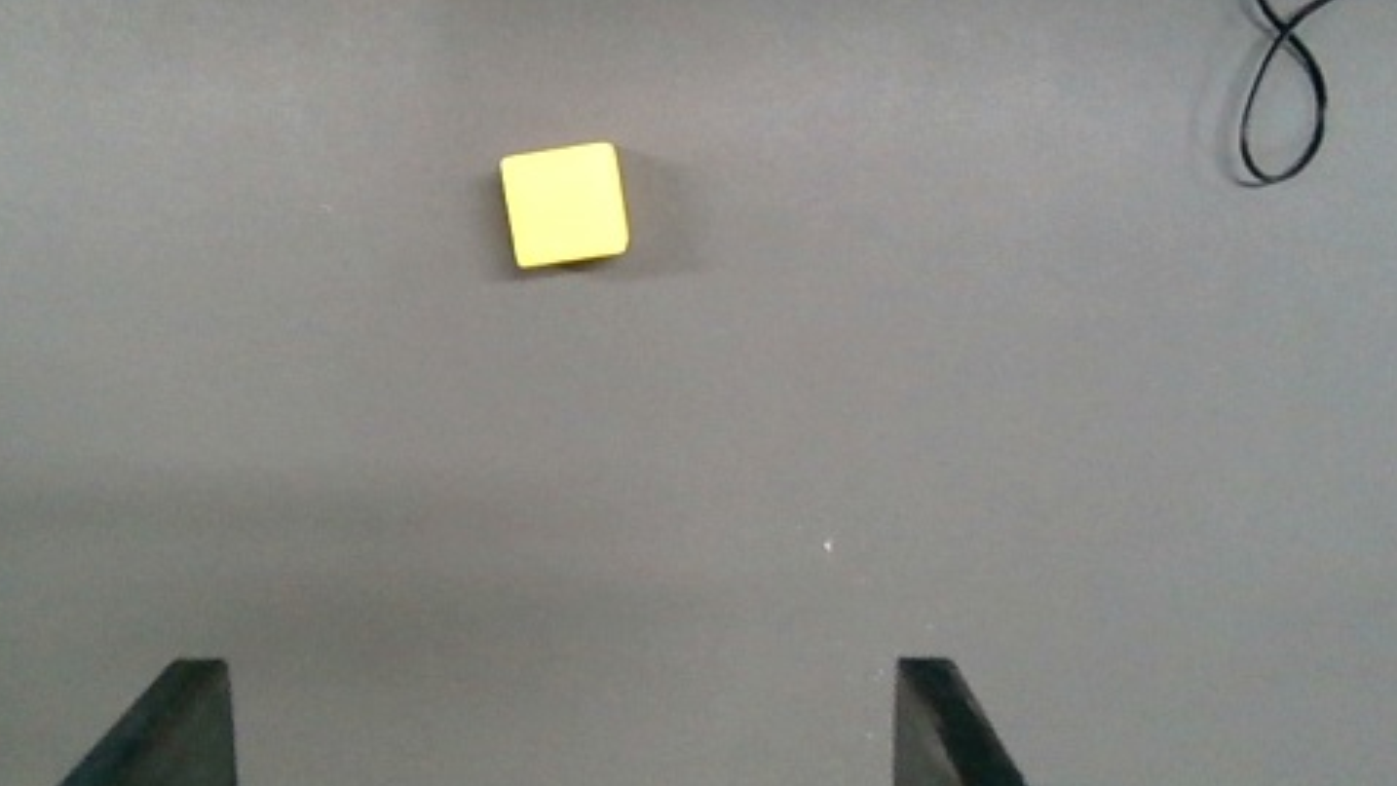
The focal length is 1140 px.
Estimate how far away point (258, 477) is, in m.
0.572
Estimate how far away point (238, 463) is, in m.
0.572
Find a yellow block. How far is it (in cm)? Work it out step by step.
Location: (565, 205)
Opposite edges: (510, 213), (623, 196)
Apparent span = sqrt((623 - 510)^2 + (213 - 196)^2) = 114 px
Real span: about 5.1 cm
Distance from the camera = focal length * real span / apparent span = 1140 * 5.1 / 114 = 51.0 cm
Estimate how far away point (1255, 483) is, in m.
0.557
